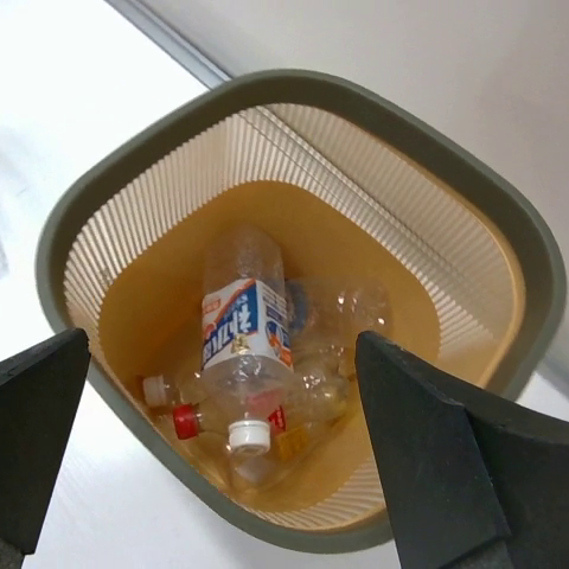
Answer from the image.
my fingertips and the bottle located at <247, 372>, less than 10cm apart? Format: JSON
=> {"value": false}
